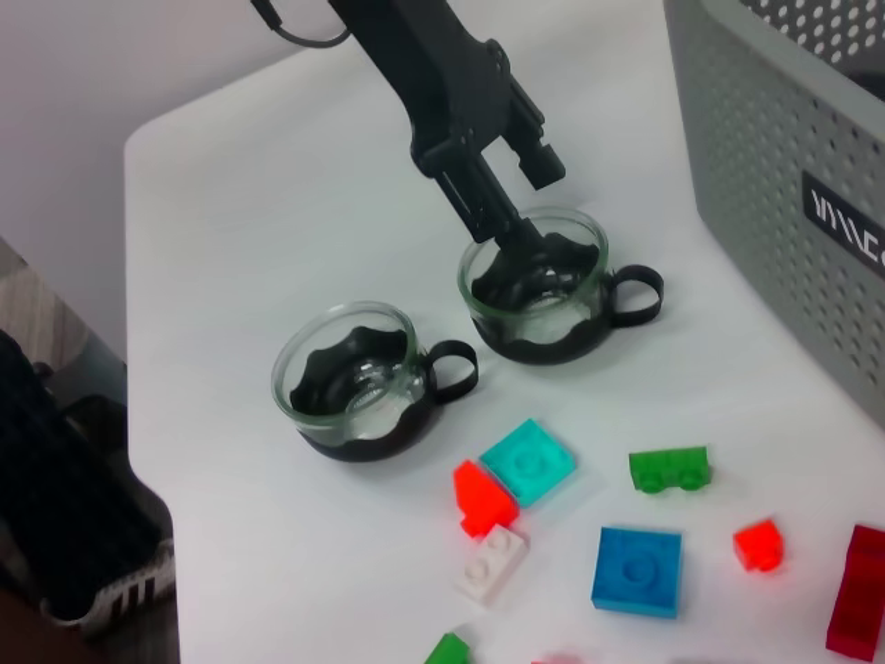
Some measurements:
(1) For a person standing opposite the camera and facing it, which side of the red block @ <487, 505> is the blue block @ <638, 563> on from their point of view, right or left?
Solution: Left
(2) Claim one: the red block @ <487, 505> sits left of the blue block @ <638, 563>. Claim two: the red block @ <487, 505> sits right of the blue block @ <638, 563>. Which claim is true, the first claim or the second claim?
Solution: The first claim
